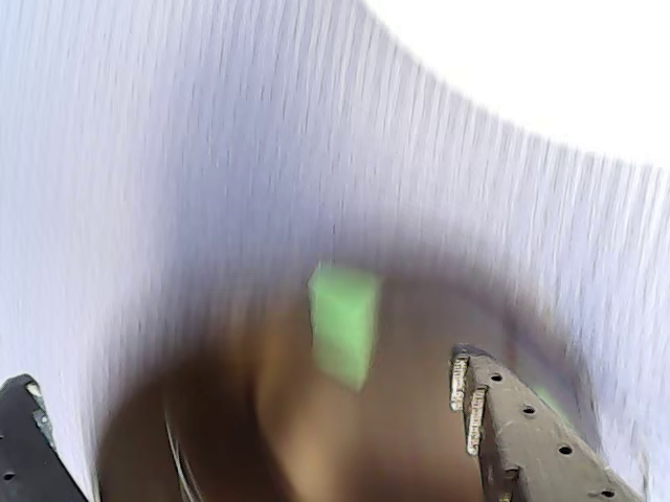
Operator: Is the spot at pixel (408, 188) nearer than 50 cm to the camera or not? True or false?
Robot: true
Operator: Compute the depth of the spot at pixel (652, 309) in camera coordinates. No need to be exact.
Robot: approx. 20 cm
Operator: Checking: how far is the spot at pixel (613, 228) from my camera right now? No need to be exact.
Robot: approx. 20 cm
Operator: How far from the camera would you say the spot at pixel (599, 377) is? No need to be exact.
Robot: approx. 21 cm
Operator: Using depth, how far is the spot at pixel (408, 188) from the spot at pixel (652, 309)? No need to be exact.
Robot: approx. 11 cm
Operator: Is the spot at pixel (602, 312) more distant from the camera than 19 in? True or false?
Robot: false
